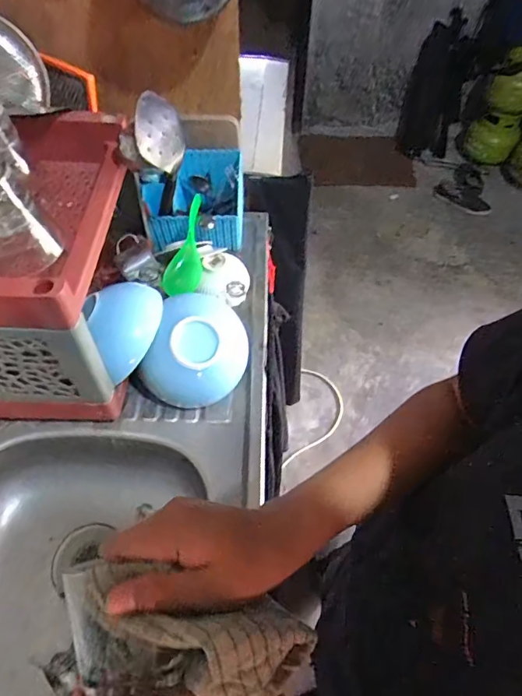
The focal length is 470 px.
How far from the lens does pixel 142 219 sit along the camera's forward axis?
81.9 centimetres

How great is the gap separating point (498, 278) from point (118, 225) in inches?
71.61

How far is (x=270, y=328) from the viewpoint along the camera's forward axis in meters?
0.90

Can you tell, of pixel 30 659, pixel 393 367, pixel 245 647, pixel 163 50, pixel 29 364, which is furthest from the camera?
pixel 393 367

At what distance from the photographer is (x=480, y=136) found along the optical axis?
7.434 ft

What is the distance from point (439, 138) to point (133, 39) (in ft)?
7.47

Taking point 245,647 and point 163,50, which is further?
point 163,50

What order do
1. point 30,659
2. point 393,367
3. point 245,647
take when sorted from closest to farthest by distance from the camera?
point 245,647 < point 30,659 < point 393,367

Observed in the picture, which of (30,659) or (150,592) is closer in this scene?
(150,592)

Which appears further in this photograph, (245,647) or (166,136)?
(166,136)

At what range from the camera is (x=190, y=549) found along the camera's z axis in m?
0.29

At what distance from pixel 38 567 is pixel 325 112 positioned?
2606 mm

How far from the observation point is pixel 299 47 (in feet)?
7.00

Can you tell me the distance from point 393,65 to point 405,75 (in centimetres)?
24.0

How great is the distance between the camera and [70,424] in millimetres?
702

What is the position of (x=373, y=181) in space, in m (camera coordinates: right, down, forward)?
(0.642, -0.949, 2.671)

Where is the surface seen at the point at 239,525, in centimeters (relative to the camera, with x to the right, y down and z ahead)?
(-1.5, 12.0, 31.8)

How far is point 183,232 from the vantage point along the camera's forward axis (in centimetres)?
84.5

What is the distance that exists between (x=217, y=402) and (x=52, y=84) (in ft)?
1.80

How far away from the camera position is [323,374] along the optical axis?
1744mm

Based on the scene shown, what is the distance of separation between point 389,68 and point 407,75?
172 mm

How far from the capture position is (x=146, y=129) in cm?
58.3

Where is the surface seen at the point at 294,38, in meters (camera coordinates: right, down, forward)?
(0.151, -1.384, 2.093)
